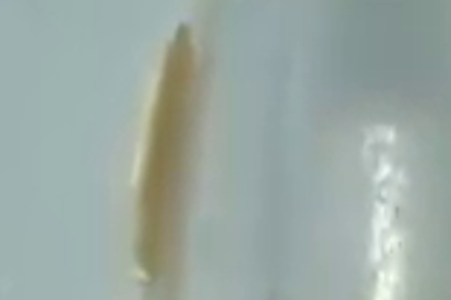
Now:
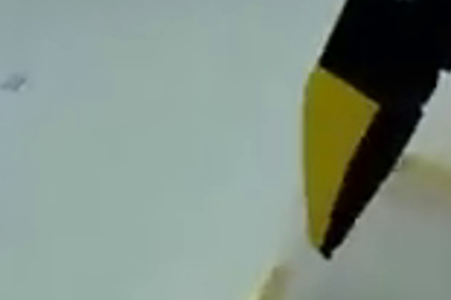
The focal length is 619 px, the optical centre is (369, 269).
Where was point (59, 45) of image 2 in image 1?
out of view
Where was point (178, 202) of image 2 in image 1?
[146, 11]
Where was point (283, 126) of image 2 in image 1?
out of view
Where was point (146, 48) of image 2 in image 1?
out of view
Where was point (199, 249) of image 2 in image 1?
[173, 32]
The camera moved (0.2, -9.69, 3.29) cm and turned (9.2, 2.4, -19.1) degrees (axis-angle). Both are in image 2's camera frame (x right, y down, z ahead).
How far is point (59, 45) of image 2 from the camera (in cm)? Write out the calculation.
In image 1: out of view, so can't triangulate
Estimated depth ≈ 37.2 cm
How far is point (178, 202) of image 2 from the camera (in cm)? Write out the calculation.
In image 1: (146, 11)
Lens distortion: too large to triangulate
Estimated depth ≈ 29.7 cm
